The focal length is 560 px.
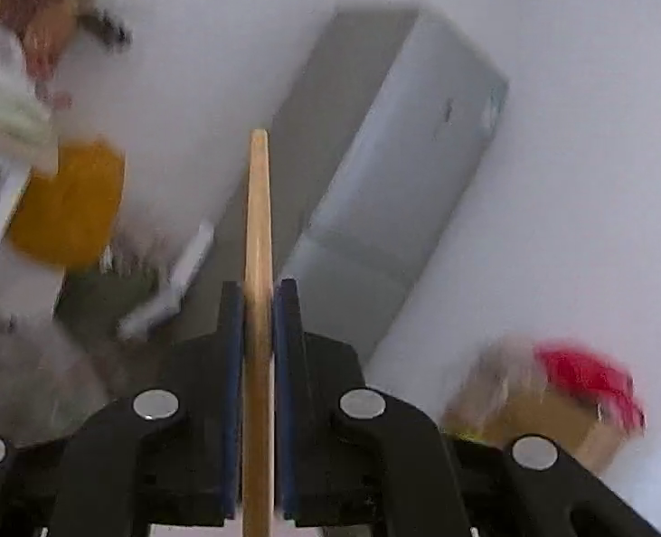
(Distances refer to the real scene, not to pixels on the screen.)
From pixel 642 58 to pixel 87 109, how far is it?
212.6cm

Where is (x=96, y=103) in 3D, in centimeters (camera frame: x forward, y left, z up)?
(186.9, 86.8, 59.7)

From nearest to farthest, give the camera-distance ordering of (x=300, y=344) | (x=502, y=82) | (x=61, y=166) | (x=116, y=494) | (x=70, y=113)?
1. (x=116, y=494)
2. (x=300, y=344)
3. (x=61, y=166)
4. (x=70, y=113)
5. (x=502, y=82)

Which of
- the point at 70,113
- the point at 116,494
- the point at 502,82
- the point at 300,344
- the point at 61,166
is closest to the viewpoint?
the point at 116,494

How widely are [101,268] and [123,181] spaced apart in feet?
1.394

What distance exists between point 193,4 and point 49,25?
653 millimetres

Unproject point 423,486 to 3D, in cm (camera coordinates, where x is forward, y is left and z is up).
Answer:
(7.0, -1.3, -3.0)

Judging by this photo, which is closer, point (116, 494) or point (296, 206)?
point (116, 494)

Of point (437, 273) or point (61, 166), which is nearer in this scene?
point (61, 166)

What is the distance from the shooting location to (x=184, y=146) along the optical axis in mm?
2106

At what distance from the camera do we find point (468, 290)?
6.851 feet

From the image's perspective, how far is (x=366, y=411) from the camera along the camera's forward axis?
8.4cm

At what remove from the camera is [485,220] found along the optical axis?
2.142m

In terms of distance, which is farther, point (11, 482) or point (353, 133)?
point (353, 133)

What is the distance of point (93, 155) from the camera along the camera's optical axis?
171.3 centimetres

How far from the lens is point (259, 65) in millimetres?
2146

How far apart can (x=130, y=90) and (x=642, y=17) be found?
2.054m

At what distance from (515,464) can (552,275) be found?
75.56 inches

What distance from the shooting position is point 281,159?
83.03 inches

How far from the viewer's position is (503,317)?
6.341ft

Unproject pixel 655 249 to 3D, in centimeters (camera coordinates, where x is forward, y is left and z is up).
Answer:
(157.3, -104.4, 1.1)

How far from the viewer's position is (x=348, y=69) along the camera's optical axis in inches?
77.93

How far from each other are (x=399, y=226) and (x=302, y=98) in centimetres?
64.7
